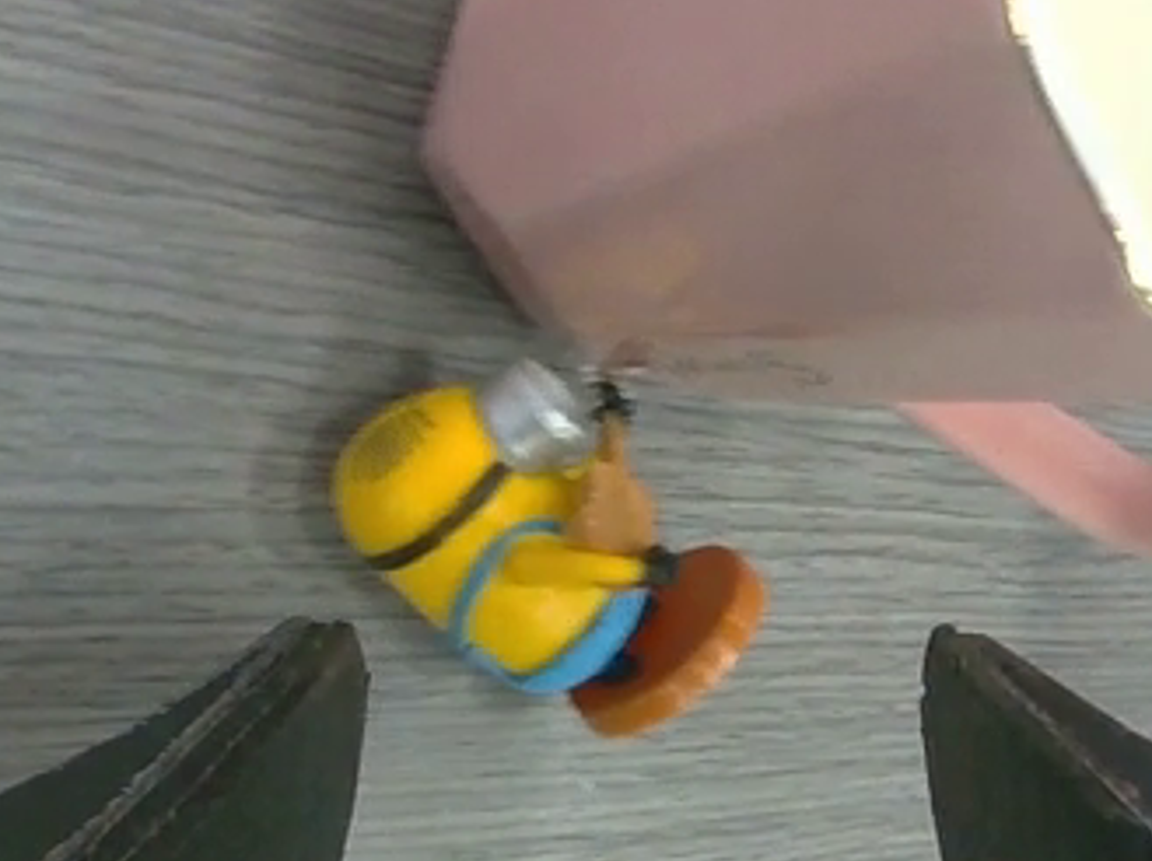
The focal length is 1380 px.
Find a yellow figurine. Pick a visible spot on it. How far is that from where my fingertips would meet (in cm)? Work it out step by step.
Where the fingertips would meet: at (637, 670), depth ≈ 14.9 cm
Yellow figurine: at (498, 502), depth ≈ 16.8 cm
Forward = object depth − fingertip depth = 16.8 − 14.9 = 1.9 cm
Right of the fingertips ≈ -1.7 cm
Down from the fingertips ≈ -1.8 cm
Total distance = √(forward² + right² + down²) = √(1.9² + (-1.7)² + (-1.8)²) = 3.1 cm
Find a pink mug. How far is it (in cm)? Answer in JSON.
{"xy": [1003, 40], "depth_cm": 9.7}
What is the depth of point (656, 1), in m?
0.127
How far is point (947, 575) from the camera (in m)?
0.252
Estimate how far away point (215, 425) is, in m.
0.173
